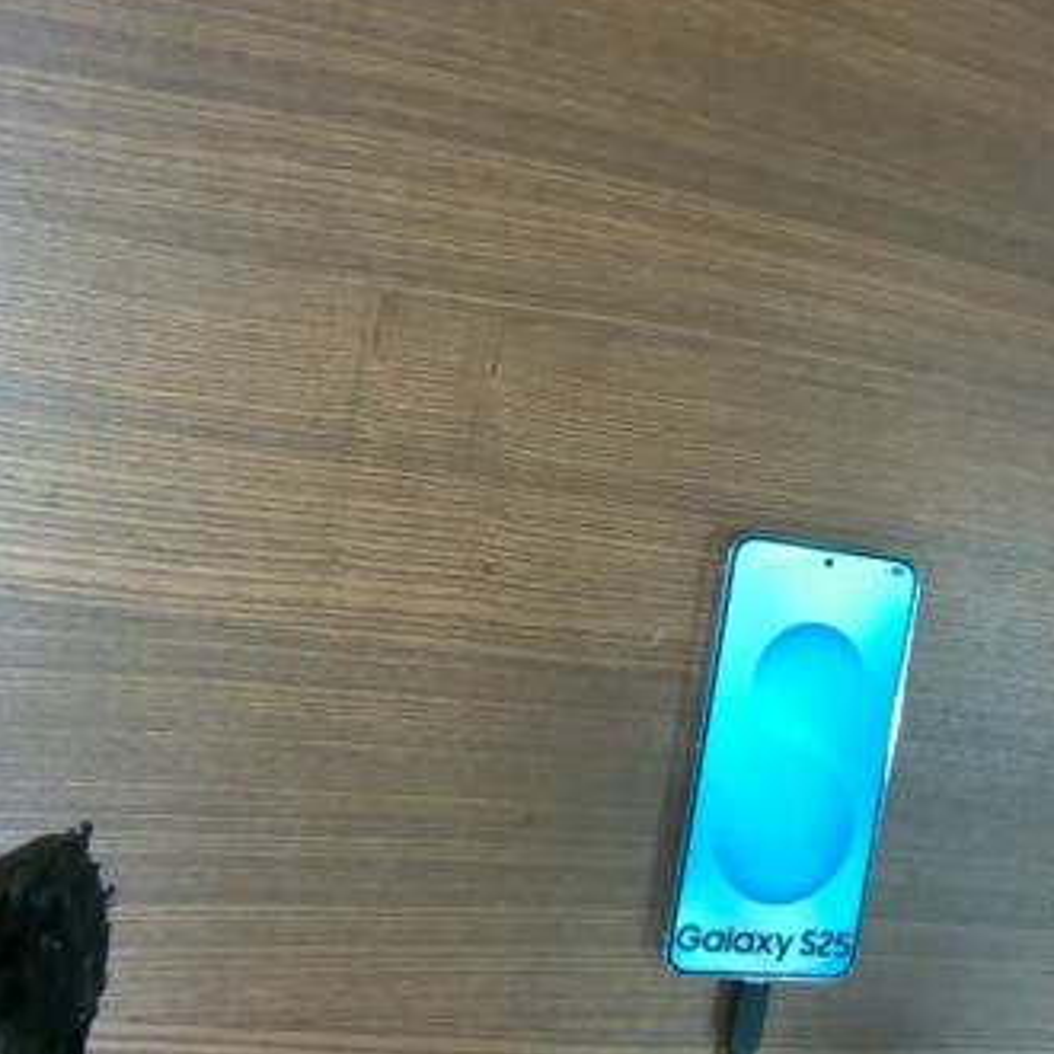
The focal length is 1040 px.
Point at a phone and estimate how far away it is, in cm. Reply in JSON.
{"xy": [816, 598], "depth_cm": 34.3}
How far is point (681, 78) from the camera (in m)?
0.33
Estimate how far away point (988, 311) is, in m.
0.37
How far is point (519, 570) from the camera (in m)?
0.32
